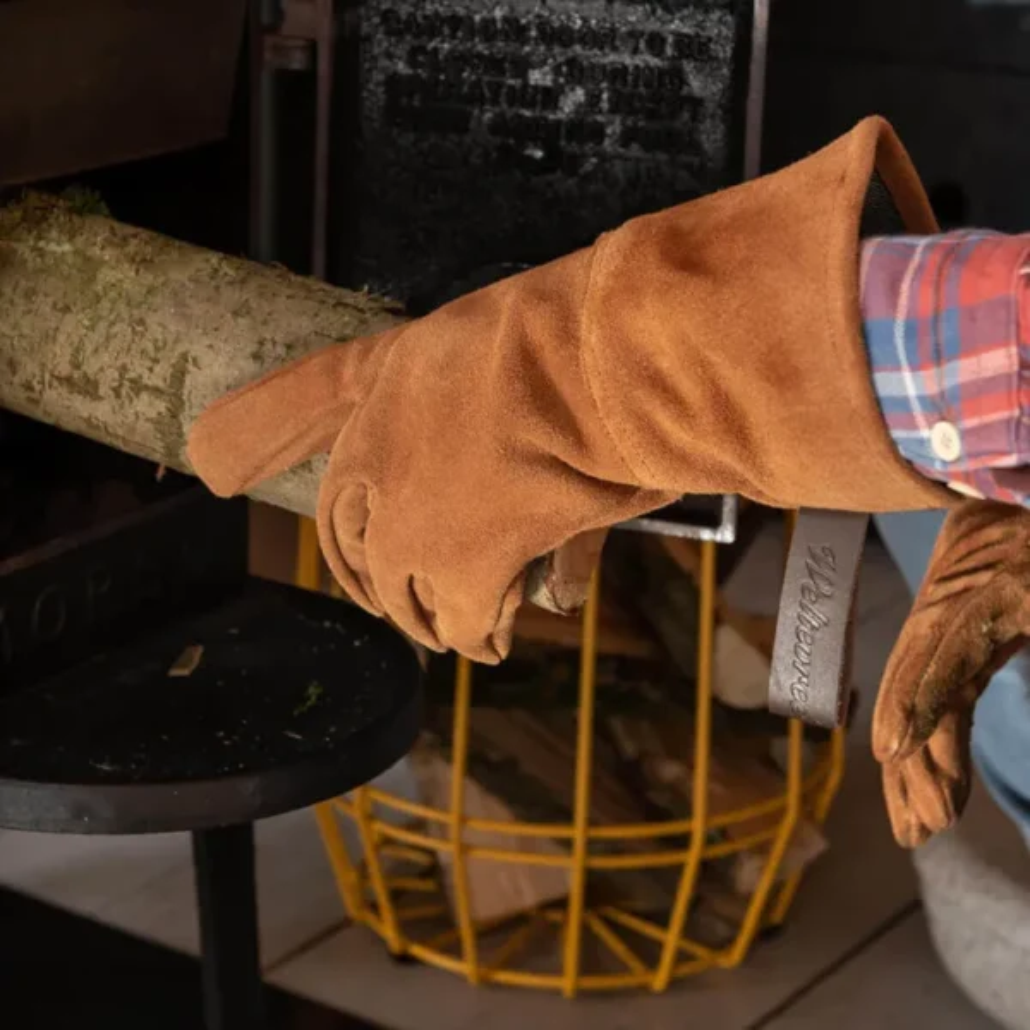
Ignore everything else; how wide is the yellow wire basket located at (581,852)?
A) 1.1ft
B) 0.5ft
A
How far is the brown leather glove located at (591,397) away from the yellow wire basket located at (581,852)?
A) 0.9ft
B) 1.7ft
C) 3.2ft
B
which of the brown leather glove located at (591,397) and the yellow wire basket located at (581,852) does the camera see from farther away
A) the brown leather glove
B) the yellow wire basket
B
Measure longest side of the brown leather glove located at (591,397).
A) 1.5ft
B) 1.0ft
B
